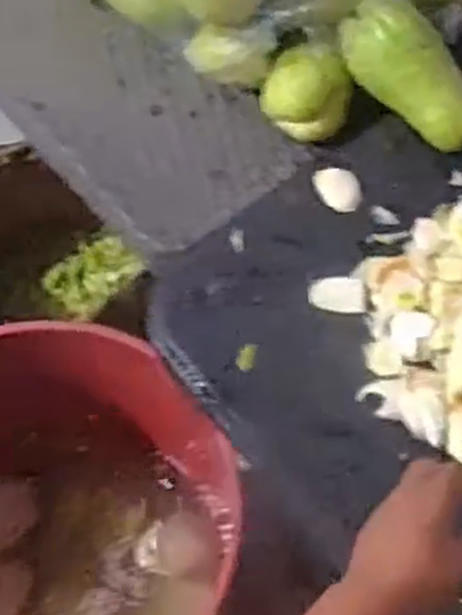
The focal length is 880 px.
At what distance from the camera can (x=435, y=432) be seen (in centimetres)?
72.7

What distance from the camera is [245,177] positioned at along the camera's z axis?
89.1cm

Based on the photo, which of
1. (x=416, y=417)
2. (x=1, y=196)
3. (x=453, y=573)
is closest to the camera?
(x=453, y=573)

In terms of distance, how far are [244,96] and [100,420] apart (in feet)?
1.741

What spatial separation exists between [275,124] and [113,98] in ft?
0.636

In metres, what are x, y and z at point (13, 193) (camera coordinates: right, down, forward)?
(-0.359, -0.190, 1.478)

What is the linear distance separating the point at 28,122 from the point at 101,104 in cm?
8.7

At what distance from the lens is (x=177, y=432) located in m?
1.250

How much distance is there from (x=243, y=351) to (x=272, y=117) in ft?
0.881

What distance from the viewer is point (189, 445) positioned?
124.1 cm

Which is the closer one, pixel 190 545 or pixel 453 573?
pixel 453 573

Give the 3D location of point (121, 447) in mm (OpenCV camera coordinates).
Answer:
(-151, 195, 1251)

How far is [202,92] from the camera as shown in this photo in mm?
958

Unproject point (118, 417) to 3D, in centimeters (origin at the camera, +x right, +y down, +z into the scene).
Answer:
(-15.7, 15.5, 126.2)

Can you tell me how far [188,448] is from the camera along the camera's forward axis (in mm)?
1240

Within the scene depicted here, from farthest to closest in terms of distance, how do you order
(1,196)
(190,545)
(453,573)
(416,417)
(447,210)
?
(1,196) > (190,545) > (447,210) > (416,417) > (453,573)

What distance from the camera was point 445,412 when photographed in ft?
2.395

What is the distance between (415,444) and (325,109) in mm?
351

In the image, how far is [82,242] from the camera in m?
1.550

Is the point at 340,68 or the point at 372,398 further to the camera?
the point at 340,68

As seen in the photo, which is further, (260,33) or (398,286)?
(260,33)

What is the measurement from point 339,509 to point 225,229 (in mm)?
284

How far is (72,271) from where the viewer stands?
5.068 feet
